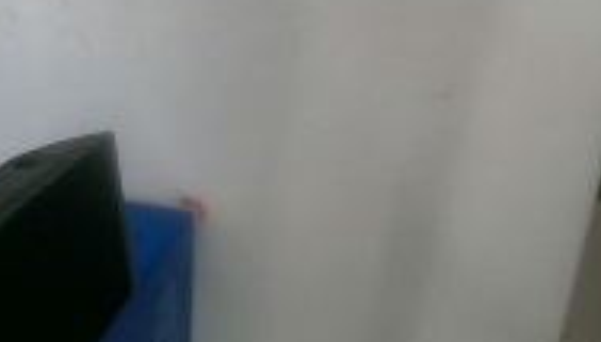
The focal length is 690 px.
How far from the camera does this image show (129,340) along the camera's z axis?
213 mm

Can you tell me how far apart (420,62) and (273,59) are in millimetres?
50

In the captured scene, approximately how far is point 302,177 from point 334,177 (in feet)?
0.038

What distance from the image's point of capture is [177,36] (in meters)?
0.241

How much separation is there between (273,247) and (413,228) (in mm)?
53

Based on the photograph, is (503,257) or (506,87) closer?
(506,87)

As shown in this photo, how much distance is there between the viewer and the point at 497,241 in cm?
24.8

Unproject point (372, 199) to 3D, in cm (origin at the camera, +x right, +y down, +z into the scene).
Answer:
(2.7, 1.0, 25.0)

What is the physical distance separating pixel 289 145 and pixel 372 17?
5.4 cm

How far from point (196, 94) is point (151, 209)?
0.152ft

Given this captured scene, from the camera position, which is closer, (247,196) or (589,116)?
(589,116)

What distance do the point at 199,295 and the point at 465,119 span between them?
0.404 ft

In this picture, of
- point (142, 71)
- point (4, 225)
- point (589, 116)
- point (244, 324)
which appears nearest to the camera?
point (4, 225)

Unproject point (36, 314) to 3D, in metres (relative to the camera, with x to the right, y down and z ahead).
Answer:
(-0.030, 0.016, 0.085)

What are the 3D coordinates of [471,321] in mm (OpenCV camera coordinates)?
(66, 57, 261)

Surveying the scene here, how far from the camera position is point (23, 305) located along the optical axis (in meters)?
0.082

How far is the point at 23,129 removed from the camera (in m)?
0.263

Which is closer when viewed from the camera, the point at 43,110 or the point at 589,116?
the point at 589,116

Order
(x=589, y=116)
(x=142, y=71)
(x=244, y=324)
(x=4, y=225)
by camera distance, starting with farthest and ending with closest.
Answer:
(x=244, y=324) > (x=142, y=71) > (x=589, y=116) > (x=4, y=225)

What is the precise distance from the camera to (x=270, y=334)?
0.279m

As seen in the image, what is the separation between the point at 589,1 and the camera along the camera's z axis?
21.2 cm

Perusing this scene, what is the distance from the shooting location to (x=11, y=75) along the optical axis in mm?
256

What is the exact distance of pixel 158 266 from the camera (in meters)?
0.231
